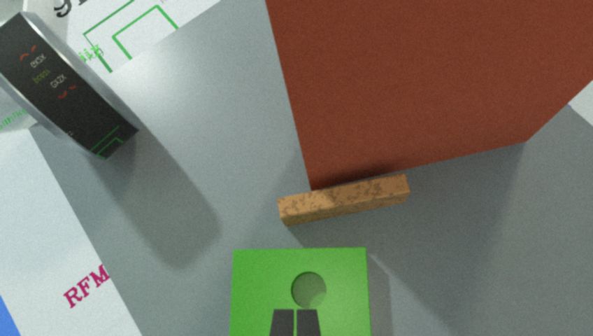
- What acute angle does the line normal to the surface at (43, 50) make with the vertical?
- approx. 19°
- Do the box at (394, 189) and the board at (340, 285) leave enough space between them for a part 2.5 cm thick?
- no
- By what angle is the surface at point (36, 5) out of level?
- approx. 90°
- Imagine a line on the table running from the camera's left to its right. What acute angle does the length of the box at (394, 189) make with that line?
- approx. 10°
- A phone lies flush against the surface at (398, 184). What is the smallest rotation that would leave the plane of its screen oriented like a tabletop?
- approx. 0°
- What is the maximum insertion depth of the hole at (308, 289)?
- approx. 1.1 cm
